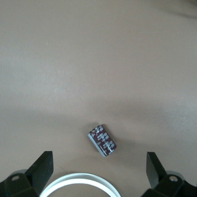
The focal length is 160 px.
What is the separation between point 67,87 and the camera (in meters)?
0.29

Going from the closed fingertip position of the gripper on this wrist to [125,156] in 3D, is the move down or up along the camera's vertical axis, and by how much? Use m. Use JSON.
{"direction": "down", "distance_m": 0.040}

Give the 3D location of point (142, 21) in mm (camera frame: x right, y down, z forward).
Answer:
(80, -139, 281)

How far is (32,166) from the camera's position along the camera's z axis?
0.404ft

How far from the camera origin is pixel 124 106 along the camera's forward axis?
0.28 meters

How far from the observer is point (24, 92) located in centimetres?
28.9

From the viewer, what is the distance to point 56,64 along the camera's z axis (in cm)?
28.8

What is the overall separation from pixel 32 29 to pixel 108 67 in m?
0.15

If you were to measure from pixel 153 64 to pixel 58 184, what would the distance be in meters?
0.26

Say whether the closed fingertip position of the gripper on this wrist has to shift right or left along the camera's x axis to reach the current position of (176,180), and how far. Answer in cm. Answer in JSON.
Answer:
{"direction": "right", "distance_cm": 4.9}

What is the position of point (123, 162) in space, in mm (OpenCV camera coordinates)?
(45, 116, 284)

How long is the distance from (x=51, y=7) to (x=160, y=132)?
297 millimetres

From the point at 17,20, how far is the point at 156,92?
27.8 cm

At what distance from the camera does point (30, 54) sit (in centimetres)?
28.9

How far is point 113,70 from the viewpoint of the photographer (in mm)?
284

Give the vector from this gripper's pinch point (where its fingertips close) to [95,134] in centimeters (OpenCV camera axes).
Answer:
(-0.6, -0.6, 9.5)

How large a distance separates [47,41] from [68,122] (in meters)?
0.15

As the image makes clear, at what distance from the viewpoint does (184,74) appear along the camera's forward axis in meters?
0.28

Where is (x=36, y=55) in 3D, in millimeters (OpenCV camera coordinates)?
(-109, -76, 288)

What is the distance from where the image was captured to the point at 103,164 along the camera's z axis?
0.935 feet

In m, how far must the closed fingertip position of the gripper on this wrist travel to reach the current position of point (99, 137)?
0.09

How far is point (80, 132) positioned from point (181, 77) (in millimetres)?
210
